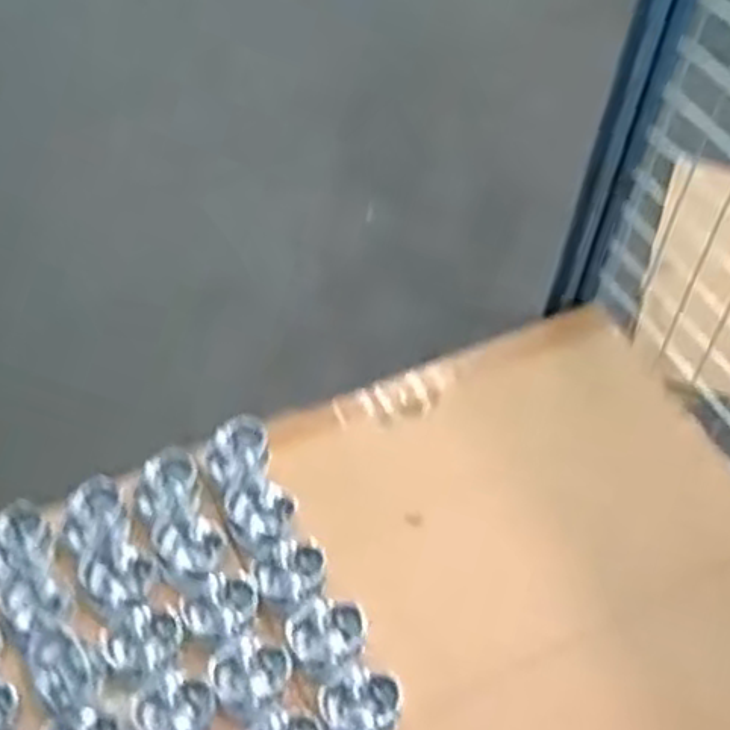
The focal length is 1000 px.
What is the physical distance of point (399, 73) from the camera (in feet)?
7.272

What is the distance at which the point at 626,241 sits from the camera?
1273mm

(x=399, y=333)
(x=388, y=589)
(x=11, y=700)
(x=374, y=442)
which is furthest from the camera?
(x=399, y=333)

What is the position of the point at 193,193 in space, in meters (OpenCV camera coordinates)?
(-0.348, -0.348, 2.019)

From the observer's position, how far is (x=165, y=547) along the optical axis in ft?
3.608

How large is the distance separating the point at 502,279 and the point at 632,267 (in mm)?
629

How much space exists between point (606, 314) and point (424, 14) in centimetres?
138.2

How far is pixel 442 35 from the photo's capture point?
2380 millimetres

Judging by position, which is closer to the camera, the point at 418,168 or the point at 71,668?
the point at 71,668

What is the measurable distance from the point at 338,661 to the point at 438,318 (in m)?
1.017

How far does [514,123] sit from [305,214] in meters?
0.481

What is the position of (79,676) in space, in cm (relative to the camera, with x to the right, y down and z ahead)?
(-29.1, 31.8, 101.0)

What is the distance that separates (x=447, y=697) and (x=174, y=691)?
10.85 inches

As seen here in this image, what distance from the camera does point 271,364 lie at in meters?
1.977

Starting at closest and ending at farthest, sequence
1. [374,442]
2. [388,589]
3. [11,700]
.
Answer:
[11,700]
[388,589]
[374,442]

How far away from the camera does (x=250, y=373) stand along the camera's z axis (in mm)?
1975

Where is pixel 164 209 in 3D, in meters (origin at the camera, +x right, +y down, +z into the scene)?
(-0.404, -0.313, 2.005)

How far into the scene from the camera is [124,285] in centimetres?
194.7

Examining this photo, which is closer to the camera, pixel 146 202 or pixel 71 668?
pixel 71 668

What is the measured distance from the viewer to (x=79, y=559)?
1.087 meters

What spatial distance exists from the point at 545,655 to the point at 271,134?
1.353 meters

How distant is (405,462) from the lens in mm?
1203
